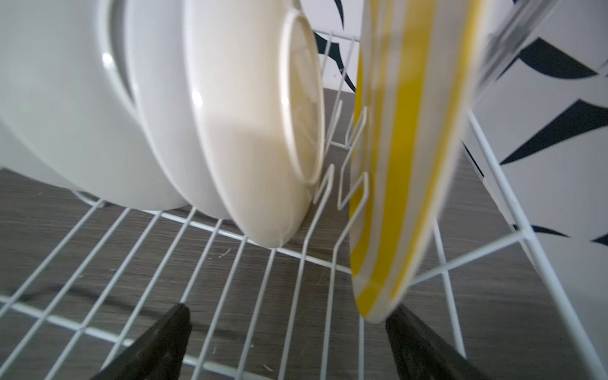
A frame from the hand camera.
Query: In the wrist-mounted camera's frame, is an up or a down shift needed to point at the larger plate at pixel (64, 112)? Tell me briefly.
Result: The gripper should go up.
Query: Determine the axial distance between the fingertips and the larger plate at pixel (64, 112). I need it in millimeters. Tell me briefly.
Result: Roughly 51 mm ahead of the tips.
Query: Which way is the larger plate at pixel (64, 112), left or right of the gripper jaws? Tell me briefly.
Result: Easy: left.
